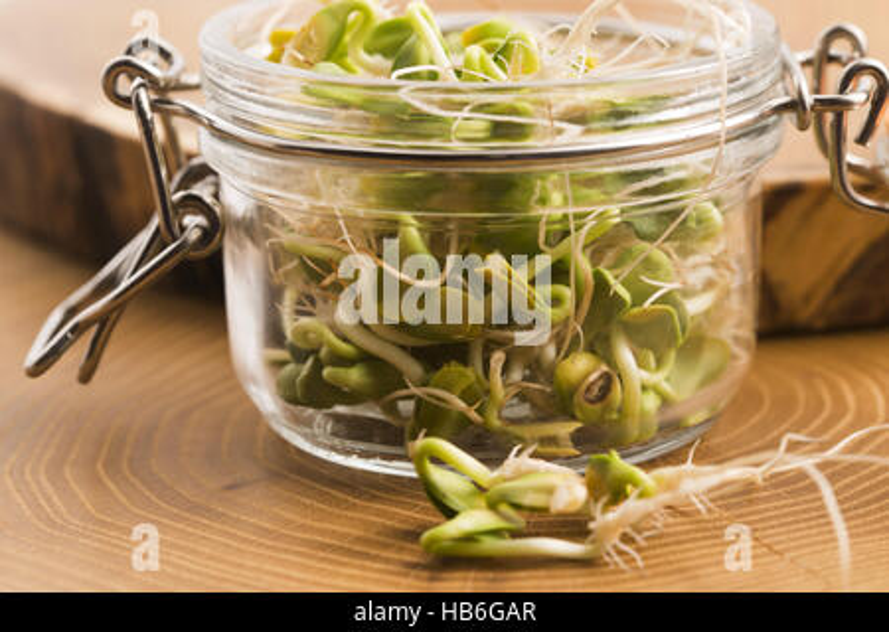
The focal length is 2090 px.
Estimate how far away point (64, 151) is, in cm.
40.0
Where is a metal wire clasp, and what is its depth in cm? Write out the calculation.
Position in the image: (161, 234)
Endpoints: (89, 380), (180, 56)
Span in pixels = sqrt((180 - 89)^2 + (380 - 56)^2) = 337 px
Physical span: about 5.2 cm
Distance from the camera = focal length * physical span / span in pixels = 2090 * 5.2 / 337 = 32.2 cm
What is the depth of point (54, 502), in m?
0.311
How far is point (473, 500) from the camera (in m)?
0.291
